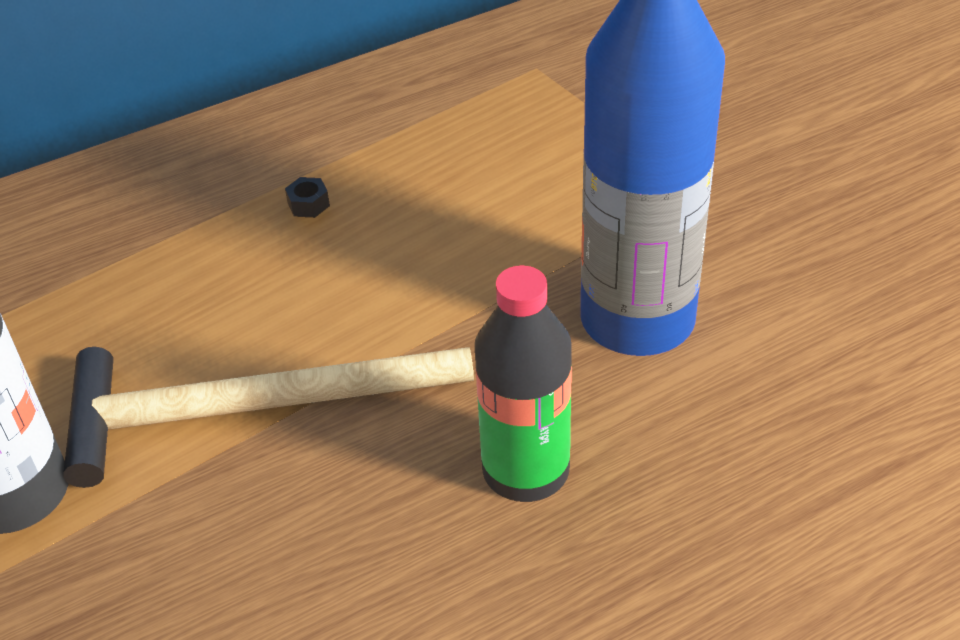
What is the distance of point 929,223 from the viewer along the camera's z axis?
3.397ft

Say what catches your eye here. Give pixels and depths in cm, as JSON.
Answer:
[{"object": "hammer", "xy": [230, 397], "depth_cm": 90.5}]

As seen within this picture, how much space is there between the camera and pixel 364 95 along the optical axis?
1.192 metres

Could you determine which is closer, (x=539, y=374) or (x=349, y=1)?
(x=539, y=374)

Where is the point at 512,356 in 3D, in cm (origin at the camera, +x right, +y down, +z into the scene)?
(2.0, 2.2, 76.6)

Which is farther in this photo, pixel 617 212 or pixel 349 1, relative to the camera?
pixel 349 1

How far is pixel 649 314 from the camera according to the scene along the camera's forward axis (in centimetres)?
91.5

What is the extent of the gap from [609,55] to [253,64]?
0.819 metres

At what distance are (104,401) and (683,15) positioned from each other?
18.72 inches

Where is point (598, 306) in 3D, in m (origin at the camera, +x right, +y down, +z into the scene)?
(0.086, -0.010, 0.931)

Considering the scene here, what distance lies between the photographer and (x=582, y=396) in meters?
0.921

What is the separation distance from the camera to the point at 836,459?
0.872 metres

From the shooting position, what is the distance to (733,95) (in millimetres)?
1168

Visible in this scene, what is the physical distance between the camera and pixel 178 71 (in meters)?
1.472

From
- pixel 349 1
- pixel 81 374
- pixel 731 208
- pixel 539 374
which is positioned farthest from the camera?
pixel 349 1

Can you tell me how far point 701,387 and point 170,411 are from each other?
1.245 ft

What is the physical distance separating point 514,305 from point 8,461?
343 millimetres

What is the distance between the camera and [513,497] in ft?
2.808
